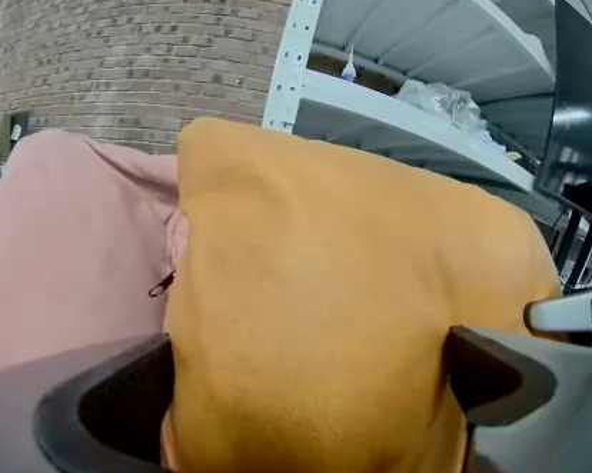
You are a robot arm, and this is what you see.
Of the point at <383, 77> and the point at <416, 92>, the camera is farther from the point at <383, 77>.
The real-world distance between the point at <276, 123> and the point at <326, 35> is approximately 74 cm.
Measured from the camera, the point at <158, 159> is 15 cm away.
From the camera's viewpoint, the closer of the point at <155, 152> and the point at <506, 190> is the point at <506, 190>.
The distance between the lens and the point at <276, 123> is 33 cm.
